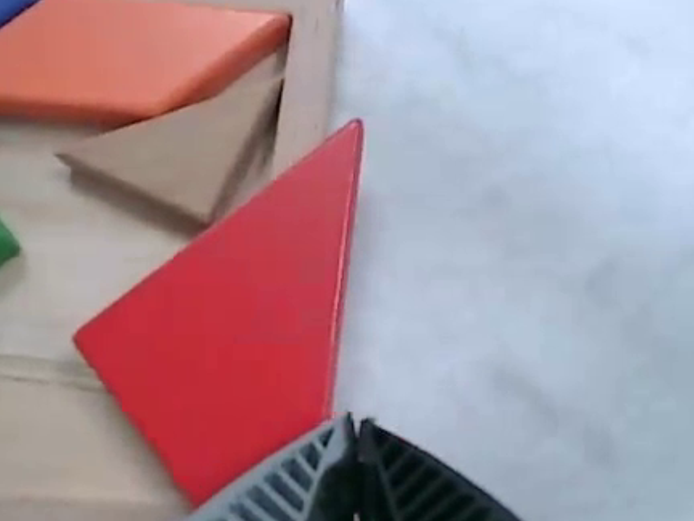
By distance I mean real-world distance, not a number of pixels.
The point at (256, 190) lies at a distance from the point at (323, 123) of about 2.1 cm.
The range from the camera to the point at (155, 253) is 16.2 cm.
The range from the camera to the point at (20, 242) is 16.5 cm.
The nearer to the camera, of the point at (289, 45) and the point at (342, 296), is the point at (342, 296).
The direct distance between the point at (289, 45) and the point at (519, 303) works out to 7.7 cm.
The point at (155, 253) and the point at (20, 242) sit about 2.9 cm from each other.
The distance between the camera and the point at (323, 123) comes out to 16.5 cm.
